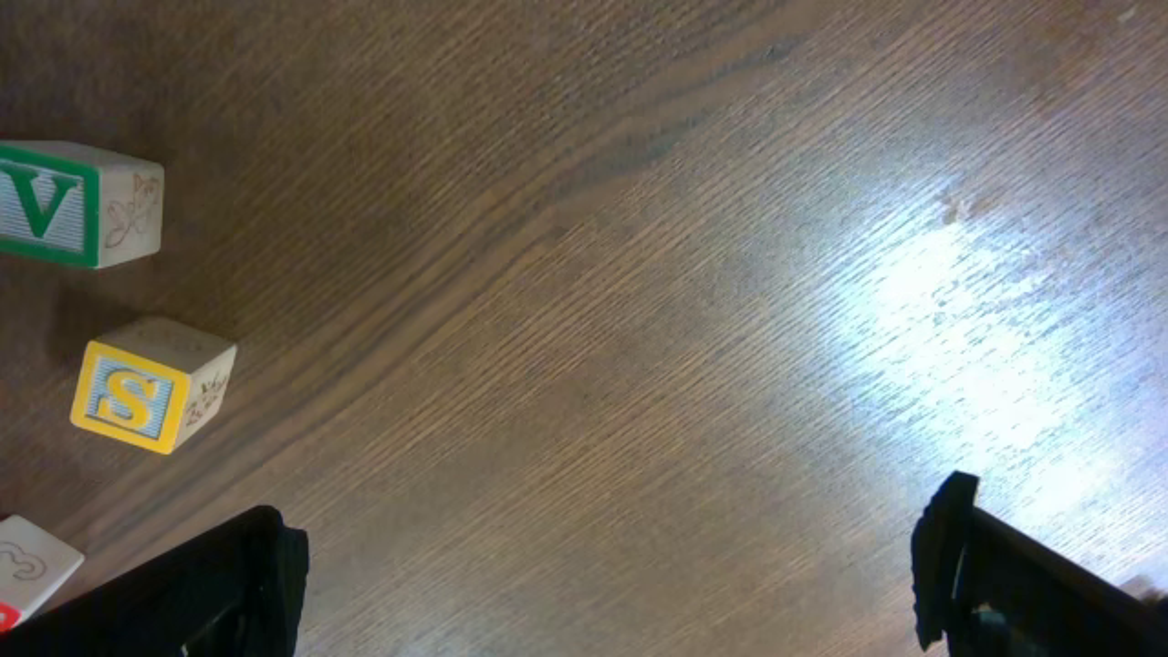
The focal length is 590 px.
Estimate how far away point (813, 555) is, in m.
0.257
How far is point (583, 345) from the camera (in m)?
0.219
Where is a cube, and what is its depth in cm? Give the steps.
Pixel: (156, 367)
Endpoints: (132, 444), (171, 322)
Span in pixels = sqrt((171 - 132)^2 + (444 - 322)^2) = 128 px
True span ≈ 4.1 cm
Distance from the camera = focal length * true span / span in pixels = 590 * 4.1 / 128 = 18.9 cm
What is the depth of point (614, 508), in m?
0.242
